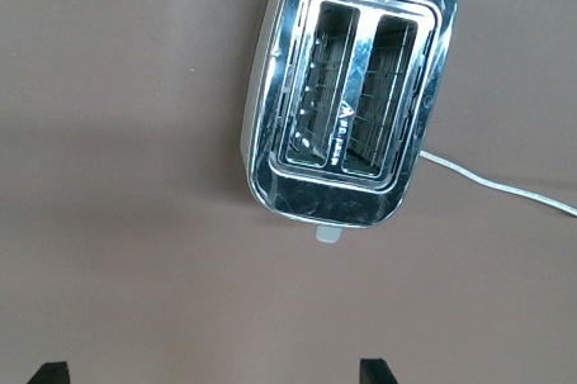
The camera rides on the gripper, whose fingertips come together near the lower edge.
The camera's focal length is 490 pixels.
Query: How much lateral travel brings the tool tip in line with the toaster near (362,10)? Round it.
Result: 11 cm right
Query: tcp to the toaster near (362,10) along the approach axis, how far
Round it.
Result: 27 cm
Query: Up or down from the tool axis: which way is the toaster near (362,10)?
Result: up
